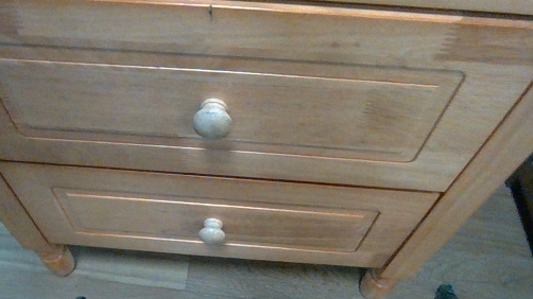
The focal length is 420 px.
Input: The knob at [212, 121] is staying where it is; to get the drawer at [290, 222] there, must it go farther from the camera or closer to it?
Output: Closer.
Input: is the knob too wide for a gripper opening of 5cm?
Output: No.
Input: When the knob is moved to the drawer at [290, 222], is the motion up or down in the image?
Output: Down.
